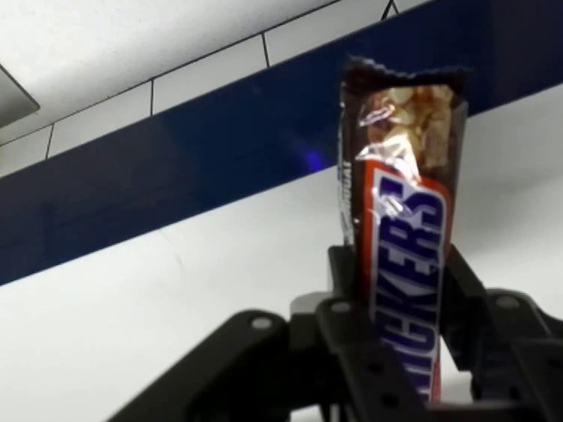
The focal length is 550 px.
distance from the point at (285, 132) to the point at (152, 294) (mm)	95
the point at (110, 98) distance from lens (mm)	955
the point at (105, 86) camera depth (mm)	936
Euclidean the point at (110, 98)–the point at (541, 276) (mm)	835
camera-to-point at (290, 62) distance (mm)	251
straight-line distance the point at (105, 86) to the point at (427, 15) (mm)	799
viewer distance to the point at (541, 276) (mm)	271
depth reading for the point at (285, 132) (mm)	225
